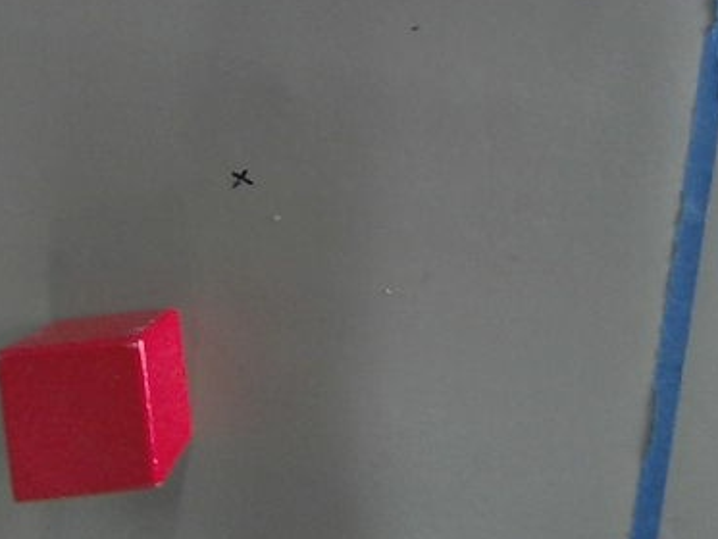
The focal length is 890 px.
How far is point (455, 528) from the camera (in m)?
0.33
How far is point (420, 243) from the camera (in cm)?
32.9
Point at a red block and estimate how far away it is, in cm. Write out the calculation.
Position in the image: (95, 385)
Endpoints: (4, 415), (188, 394)
Size in the image = √((188 - 4)² + (415 - 394)²) = 185 px
Actual size ≈ 6.3 cm
Distance = focal length × actual size / size in the image = 890 × 6.3 / 185 = 30.3 cm
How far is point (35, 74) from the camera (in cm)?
33.3
